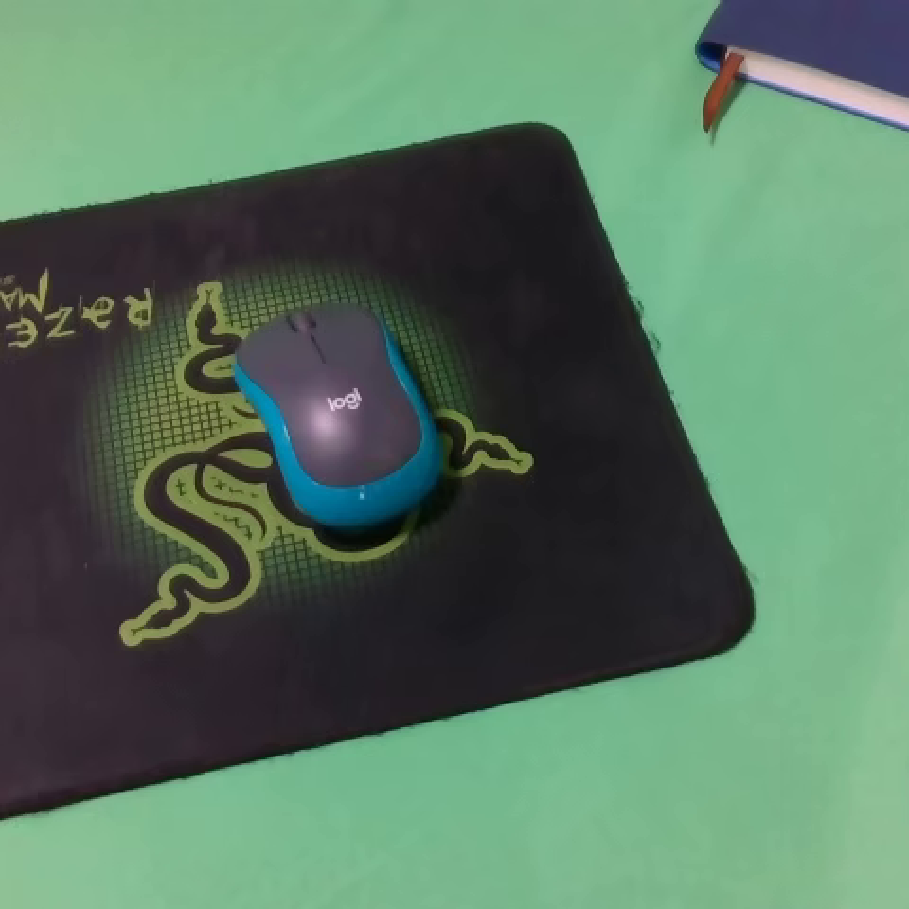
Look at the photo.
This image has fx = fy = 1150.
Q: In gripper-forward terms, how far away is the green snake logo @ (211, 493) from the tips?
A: Around 254 mm.
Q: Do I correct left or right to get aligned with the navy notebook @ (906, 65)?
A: Right.
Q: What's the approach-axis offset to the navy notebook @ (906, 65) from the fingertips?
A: Around 377 mm.
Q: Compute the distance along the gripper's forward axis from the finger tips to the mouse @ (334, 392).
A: Around 244 mm.
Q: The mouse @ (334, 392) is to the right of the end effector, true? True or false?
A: False.
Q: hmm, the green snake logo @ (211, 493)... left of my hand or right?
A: Left.
